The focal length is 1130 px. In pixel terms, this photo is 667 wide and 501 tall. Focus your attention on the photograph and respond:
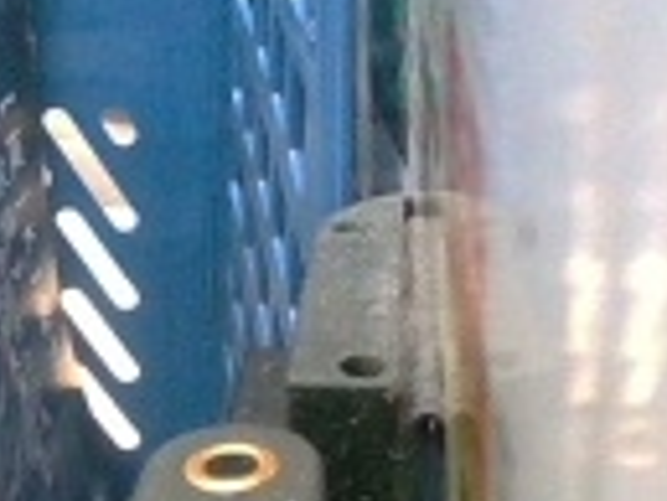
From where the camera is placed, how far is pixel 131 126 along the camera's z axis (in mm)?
222

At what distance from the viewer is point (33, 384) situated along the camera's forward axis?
20.0 cm

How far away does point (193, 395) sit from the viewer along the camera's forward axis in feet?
0.842

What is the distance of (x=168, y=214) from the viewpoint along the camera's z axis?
23.3 centimetres

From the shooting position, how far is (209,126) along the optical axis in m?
0.224

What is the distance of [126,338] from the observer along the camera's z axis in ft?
0.811

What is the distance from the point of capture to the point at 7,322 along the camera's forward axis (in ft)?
0.620

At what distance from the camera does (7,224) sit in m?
0.193
